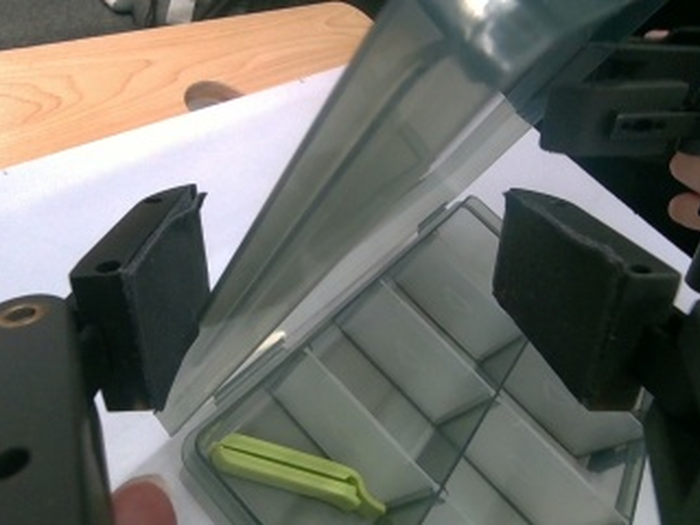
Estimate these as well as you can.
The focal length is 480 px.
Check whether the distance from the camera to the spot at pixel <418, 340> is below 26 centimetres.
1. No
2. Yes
2
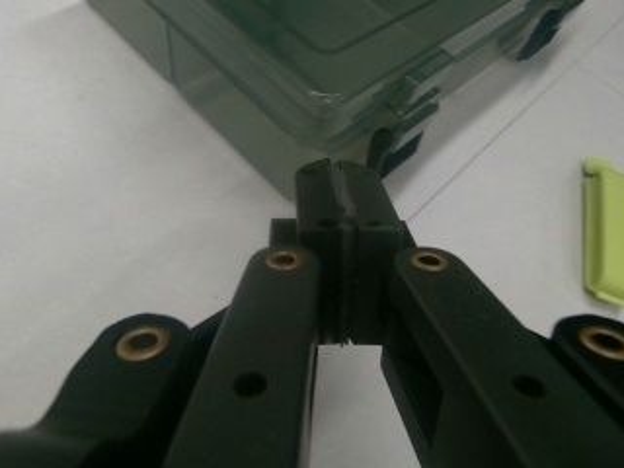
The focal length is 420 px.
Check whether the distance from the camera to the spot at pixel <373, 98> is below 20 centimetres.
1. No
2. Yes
2
